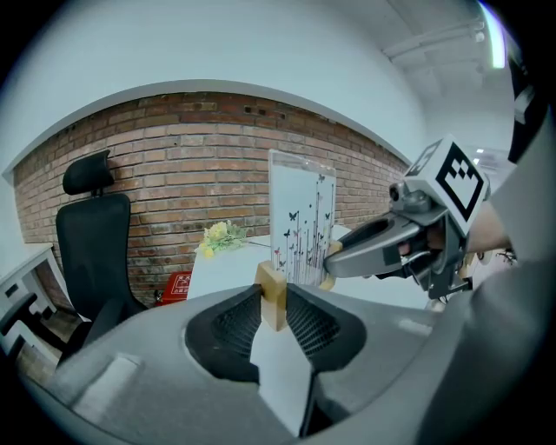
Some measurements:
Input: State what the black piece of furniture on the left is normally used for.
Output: It is an office chair, normally used for sitting at a desk.
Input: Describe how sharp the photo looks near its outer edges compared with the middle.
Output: The outer edges are dark and blurry, while the middle is clearer.
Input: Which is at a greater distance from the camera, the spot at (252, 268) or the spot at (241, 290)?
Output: It would be the spot at (252, 268).
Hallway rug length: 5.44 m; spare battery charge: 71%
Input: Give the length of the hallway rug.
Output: 5.44 m
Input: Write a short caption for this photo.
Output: A wide-angle gripper view of a clear panel decorated with butterflies, in front of a brick wall.
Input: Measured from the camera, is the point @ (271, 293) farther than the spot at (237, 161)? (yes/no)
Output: no
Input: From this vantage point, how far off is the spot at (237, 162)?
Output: Around 59.8 centimeters.
